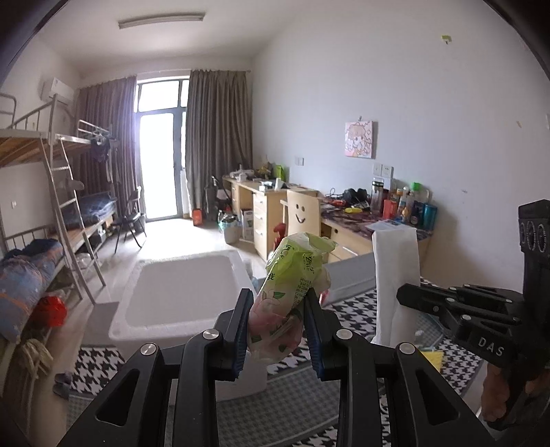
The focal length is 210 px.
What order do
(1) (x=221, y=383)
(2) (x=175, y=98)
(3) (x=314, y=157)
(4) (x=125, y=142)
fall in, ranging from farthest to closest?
(2) (x=175, y=98) > (4) (x=125, y=142) > (3) (x=314, y=157) > (1) (x=221, y=383)

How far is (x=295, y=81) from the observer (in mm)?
1989

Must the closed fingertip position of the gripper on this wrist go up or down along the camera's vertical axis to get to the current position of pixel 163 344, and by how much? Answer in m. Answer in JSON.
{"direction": "down", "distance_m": 0.064}

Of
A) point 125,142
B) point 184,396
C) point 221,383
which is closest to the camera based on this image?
point 184,396

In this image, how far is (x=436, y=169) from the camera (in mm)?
935

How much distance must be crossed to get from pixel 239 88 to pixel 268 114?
1038 mm

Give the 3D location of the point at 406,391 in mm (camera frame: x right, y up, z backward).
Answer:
(40, -46, -43)

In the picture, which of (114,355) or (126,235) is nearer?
(114,355)

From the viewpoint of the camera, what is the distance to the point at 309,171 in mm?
2118

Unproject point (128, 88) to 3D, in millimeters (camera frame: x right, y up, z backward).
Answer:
(-2452, 2505, -2176)

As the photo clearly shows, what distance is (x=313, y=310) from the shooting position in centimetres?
9.0

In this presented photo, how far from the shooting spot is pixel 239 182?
256.6 cm

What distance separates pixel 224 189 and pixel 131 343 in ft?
10.244

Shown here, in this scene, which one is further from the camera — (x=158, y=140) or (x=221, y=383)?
(x=158, y=140)

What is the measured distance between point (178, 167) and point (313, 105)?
2.528 meters

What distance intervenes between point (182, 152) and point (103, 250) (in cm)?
207.6

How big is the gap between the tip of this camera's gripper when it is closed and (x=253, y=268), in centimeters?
196.6

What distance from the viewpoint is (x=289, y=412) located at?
0.732 feet

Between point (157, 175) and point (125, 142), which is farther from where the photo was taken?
point (157, 175)

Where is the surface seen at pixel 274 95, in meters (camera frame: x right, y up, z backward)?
(-0.027, 2.025, -2.486)

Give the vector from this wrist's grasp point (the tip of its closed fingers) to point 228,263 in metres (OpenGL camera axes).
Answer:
(-0.073, -0.002, -0.190)

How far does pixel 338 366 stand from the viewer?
0.206 ft

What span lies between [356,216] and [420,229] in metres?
0.392

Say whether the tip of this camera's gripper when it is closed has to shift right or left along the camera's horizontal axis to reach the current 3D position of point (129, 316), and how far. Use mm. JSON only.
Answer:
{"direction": "left", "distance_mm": 165}

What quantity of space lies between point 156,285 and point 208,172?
135.33 inches

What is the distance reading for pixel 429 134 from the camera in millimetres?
909

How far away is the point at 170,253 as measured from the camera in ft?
7.406
